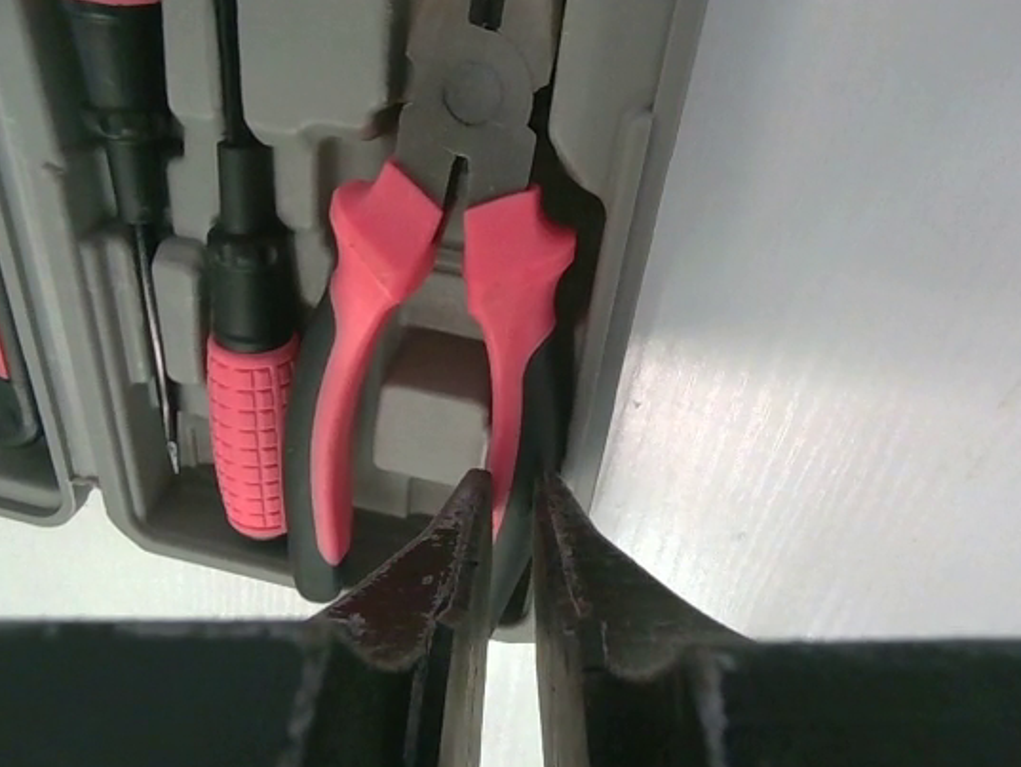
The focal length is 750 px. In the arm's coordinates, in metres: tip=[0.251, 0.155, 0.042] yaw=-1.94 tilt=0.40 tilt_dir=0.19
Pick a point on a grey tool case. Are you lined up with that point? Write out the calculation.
Grey tool case: at (326, 8)
Spot straight below the gripper: (512, 476)
Offset right in the picture ~ -0.033 m
Offset up in the picture ~ 0.084 m
Picture right, in the arm's axes = (cos(yaw), sin(yaw)) = (cos(-1.94), sin(-1.94)) = (-0.361, -0.933)
Picture up, in the arm's axes = (-sin(yaw), cos(yaw)) = (0.933, -0.361)
Move = offset right * picture right + offset up * picture up = -0.033 * (-0.361, -0.933) + 0.084 * (0.933, -0.361) = (0.090, 0.000) m
New position = tip + move = (0.251, 0.155) + (0.090, 0.000) = (0.341, 0.155) m
Length of the move = sqrt(0.090**2 + 0.000**2) = 0.090 m
Lined up (within 0.02 m)? 0.090 >= 0.02, so no
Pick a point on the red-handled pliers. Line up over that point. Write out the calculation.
Red-handled pliers: at (478, 75)
Spot straight below the gripper: (512, 476)
Offset right in the picture ~ -0.007 m
Offset up in the picture ~ 0.074 m
Picture right, in the arm's axes = (cos(yaw), sin(yaw)) = (cos(-1.94), sin(-1.94)) = (-0.361, -0.933)
Picture up, in the arm's axes = (-sin(yaw), cos(yaw)) = (0.933, -0.361)
Move = offset right * picture right + offset up * picture up = -0.007 * (-0.361, -0.933) + 0.074 * (0.933, -0.361) = (0.072, -0.020) m
New position = tip + move = (0.251, 0.155) + (0.072, -0.020) = (0.323, 0.135) m
Length of the move = sqrt(0.072**2 + (-0.020)**2) = 0.075 m
Lined up already (within 0.02 m)? 0.075 >= 0.02, so no
